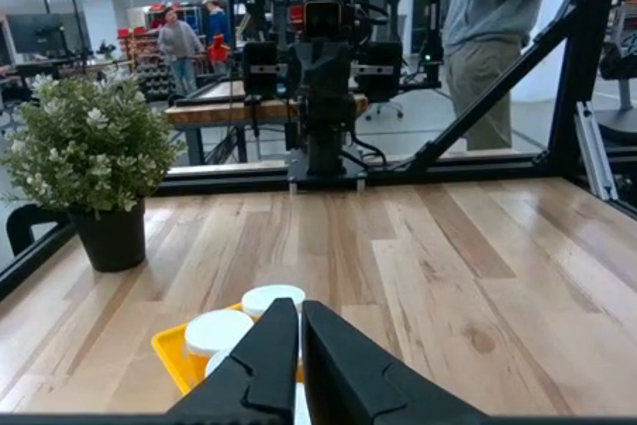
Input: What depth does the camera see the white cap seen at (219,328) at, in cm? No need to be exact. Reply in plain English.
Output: Along the camera's viewing axis, the white cap seen at (219,328) is 30 centimeters out.
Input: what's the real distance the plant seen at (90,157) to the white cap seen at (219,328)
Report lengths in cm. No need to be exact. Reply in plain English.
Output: The direct distance between the plant seen at (90,157) and the white cap seen at (219,328) works out to 25 centimeters.
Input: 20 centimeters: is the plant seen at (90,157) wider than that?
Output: no
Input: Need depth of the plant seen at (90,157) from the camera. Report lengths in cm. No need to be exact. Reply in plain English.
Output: In this image, the depth of the plant seen at (90,157) is roughly 45 centimeters.
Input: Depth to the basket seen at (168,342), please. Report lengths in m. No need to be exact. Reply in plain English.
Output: The basket seen at (168,342) has a depth from the camera of 0.31 meters.
